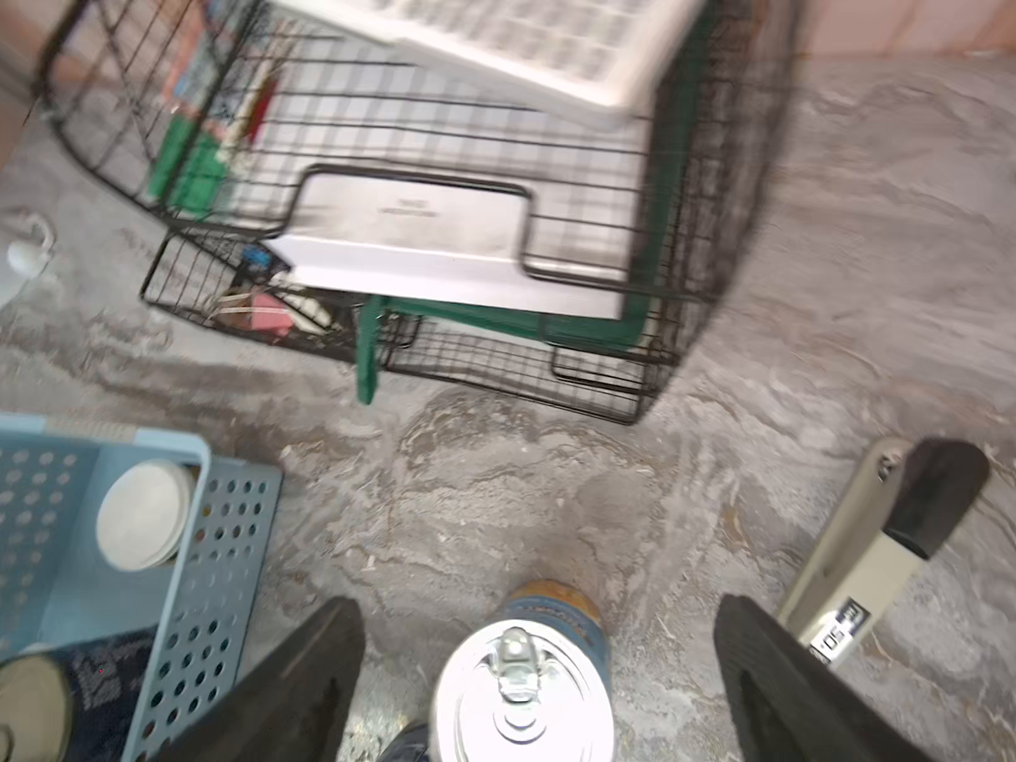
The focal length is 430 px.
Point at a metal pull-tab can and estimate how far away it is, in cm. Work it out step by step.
Pixel: (522, 689)
Opposite edges: (442, 671), (608, 671)
Apparent size = 608 - 442 = 166 px
Actual size ~ 8.0 cm
Depth = focal length * actual size / apparent size = 430 * 8.0 / 166 = 20.7 cm
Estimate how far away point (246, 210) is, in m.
0.175
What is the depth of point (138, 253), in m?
0.459
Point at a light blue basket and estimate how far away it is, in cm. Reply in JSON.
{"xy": [40, 591], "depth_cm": 35.7}
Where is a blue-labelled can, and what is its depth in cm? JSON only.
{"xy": [48, 707], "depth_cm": 22.8}
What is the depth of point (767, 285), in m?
0.339
